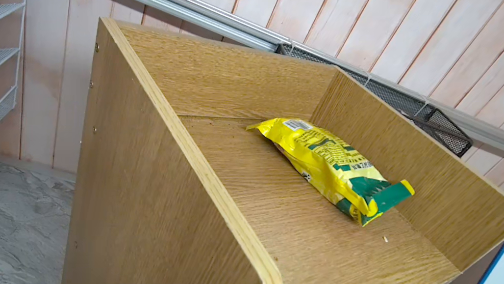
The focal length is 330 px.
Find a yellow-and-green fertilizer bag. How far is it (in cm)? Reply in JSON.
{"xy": [326, 159], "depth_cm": 31.5}
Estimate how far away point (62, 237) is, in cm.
57.9
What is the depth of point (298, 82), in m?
0.392
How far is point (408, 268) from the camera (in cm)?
29.2
